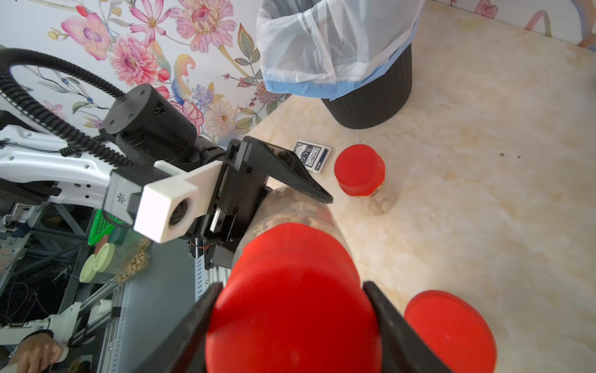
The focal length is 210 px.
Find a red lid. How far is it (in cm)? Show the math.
Location: (358, 163)
Edge pixels: (342, 151), (375, 189)
Apparent size = sqrt((375 - 342)^2 + (189 - 151)^2) = 50 px
True size: about 7.2 cm
Distance from the camera = focal length * true size / apparent size = 210 * 7.2 / 50 = 30.2 cm
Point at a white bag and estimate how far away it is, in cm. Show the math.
Location: (330, 44)
Edge pixels: (259, 49), (403, 49)
Apparent size = 403 - 259 = 144 px
True size: about 21.5 cm
Distance from the camera = focal length * true size / apparent size = 210 * 21.5 / 144 = 31.4 cm
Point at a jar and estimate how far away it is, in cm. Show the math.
Location: (365, 184)
Edge pixels: (343, 190), (385, 172)
Apparent size = sqrt((385 - 343)^2 + (190 - 172)^2) = 46 px
True size: about 6.2 cm
Distance from the camera = focal length * true size / apparent size = 210 * 6.2 / 46 = 28.3 cm
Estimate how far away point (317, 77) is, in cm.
33.9
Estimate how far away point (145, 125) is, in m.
0.180
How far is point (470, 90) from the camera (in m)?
0.382
